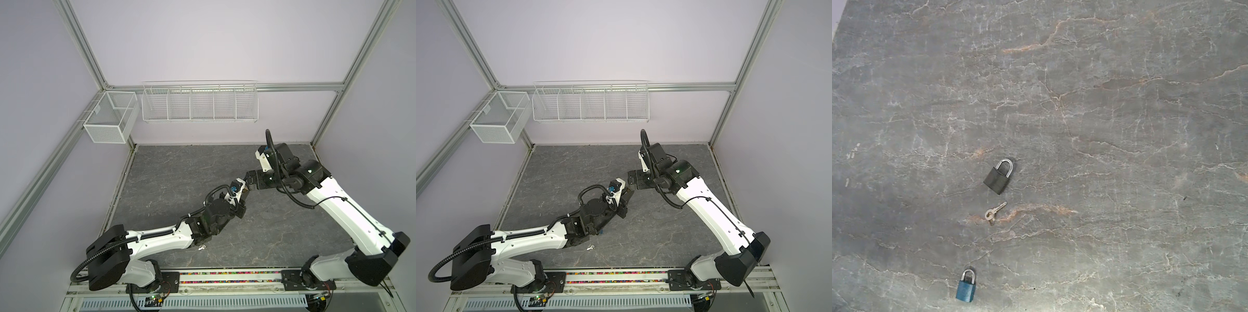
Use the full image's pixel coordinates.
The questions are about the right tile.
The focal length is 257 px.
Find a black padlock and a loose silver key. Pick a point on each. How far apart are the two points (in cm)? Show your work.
Black padlock: pixel (999, 176), depth ≈ 39.4 cm
Loose silver key: pixel (993, 212), depth ≈ 39.6 cm
Gap in the image plane ≈ 5.3 cm
Depth gap = 39.6 - 39.4 = 0.2 cm
Straight-line distance = sqrt(gap in the image plane^2 + depth gap^2) = sqrt(5.3^2 + 0.2^2) = 5.3 cm
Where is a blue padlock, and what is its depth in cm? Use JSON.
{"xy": [967, 286], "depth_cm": 38.3}
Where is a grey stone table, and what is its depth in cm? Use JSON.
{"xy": [1159, 130], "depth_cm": 35.8}
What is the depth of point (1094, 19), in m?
0.406
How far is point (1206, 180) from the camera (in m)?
0.335
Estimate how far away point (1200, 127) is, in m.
0.346
